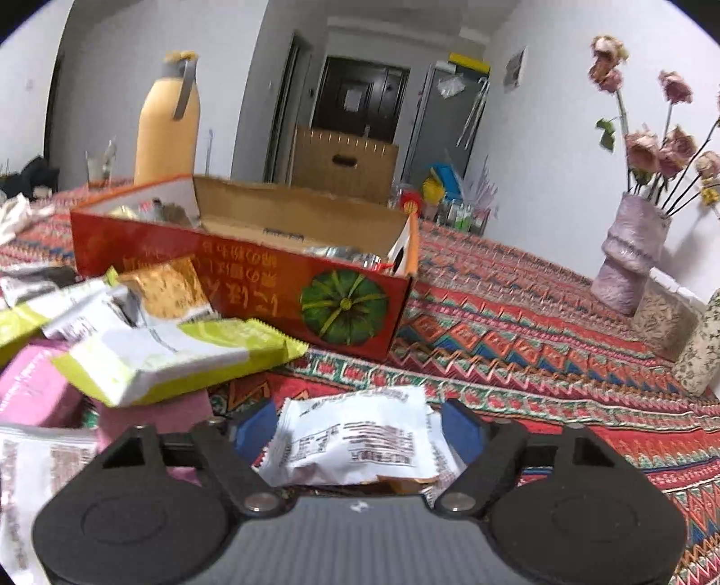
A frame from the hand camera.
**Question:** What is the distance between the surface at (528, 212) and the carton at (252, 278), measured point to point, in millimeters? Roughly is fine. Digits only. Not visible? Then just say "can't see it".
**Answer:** 1483

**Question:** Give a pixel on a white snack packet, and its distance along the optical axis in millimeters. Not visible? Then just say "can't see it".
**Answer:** (355, 441), 138mm

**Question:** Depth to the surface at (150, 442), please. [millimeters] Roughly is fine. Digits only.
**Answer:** 72

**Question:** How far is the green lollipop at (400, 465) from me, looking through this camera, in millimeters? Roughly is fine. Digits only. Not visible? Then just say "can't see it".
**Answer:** can't see it

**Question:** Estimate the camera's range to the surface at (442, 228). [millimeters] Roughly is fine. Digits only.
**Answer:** 681

